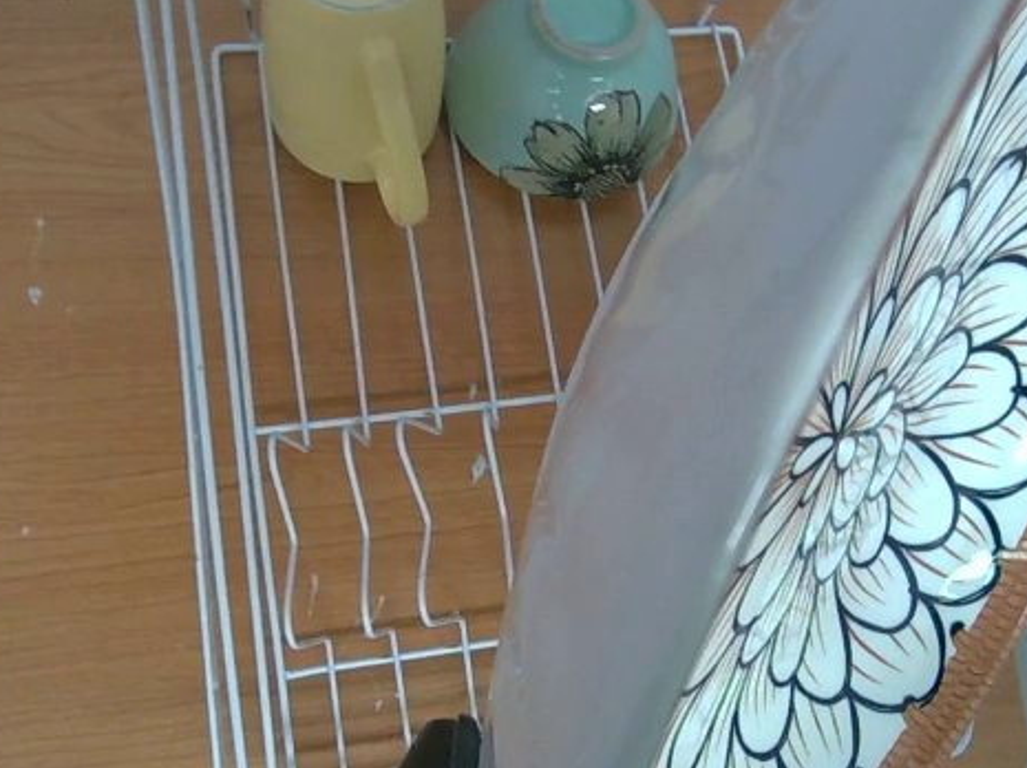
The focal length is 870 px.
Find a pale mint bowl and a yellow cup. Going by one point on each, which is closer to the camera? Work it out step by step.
Pale mint bowl: pixel (564, 76), depth ≈ 38.3 cm
Yellow cup: pixel (352, 1), depth ≈ 31.7 cm
Comparison: 31.7 < 38.3
Answer: yellow cup
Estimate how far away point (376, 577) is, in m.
0.405
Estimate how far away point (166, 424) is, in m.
0.397
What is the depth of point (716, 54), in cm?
46.5
